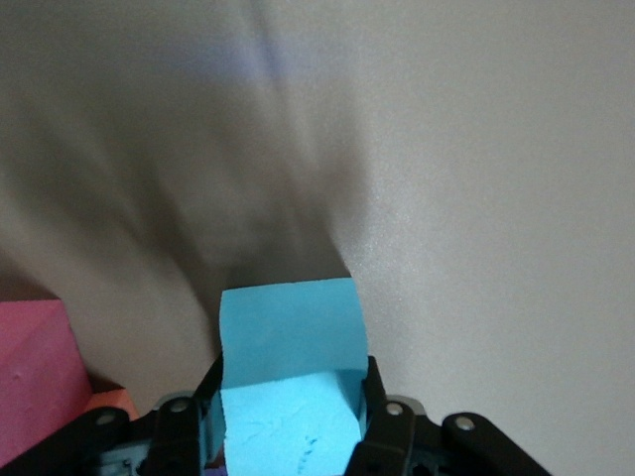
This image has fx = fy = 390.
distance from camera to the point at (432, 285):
18.9 centimeters
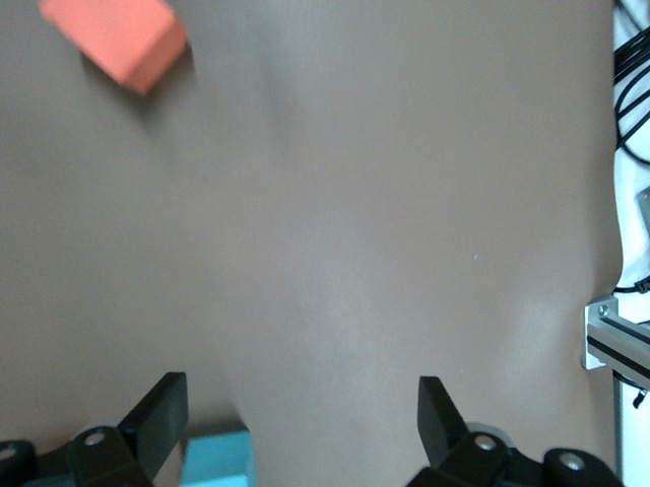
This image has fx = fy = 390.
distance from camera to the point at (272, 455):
41.9 centimeters
